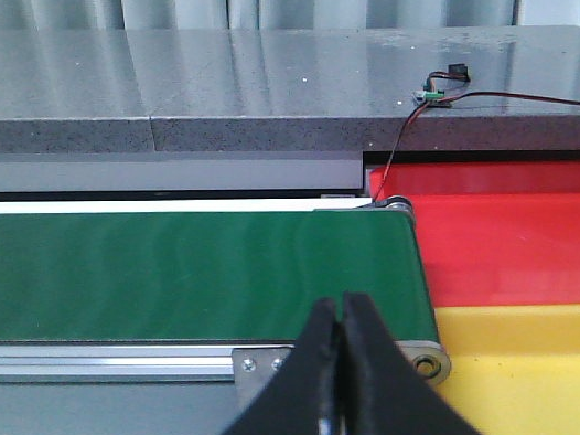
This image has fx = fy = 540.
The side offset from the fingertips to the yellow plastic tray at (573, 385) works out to 14.5 centimetres to the right.
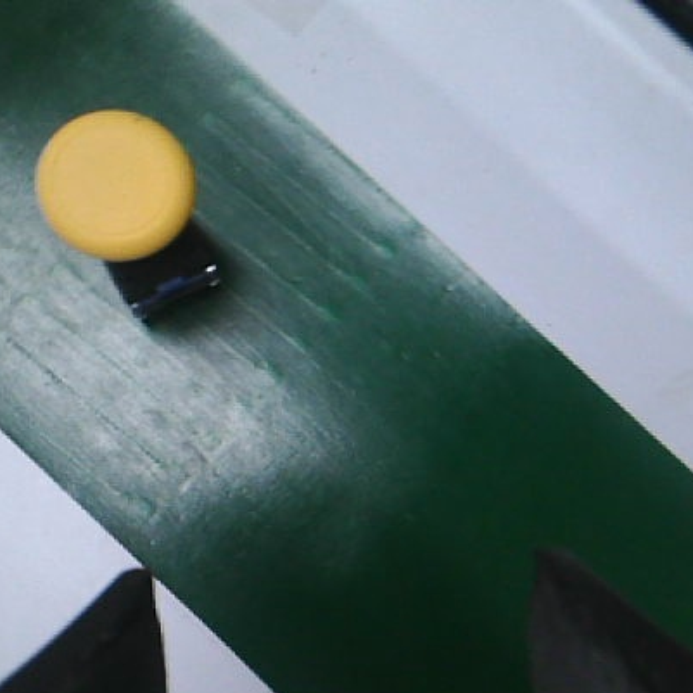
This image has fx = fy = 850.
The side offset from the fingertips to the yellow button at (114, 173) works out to 5.3 centimetres to the left.
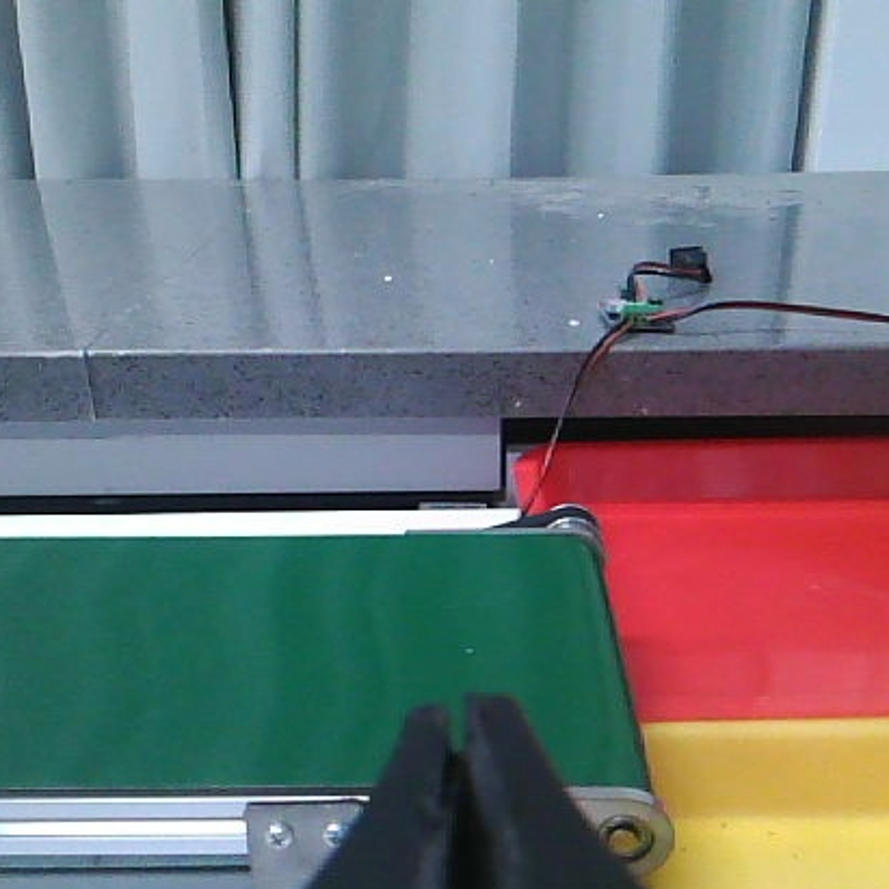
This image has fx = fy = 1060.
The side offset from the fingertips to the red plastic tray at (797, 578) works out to 16.3 centimetres to the right.
